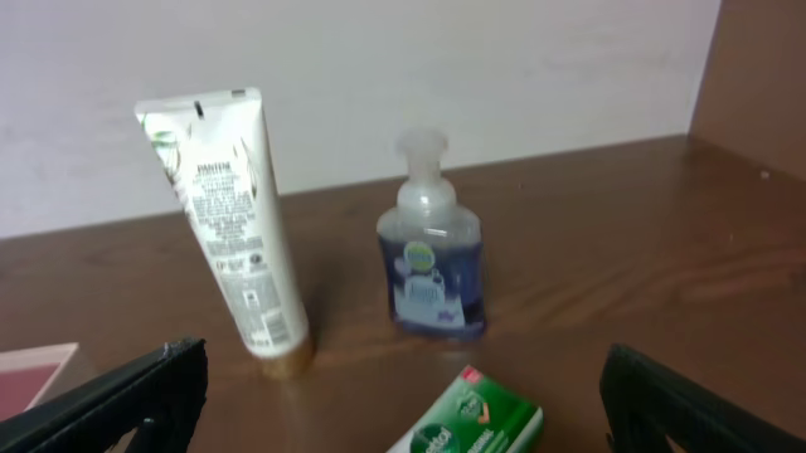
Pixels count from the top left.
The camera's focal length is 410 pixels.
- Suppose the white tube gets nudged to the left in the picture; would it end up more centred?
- No
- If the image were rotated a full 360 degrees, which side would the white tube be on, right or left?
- Left
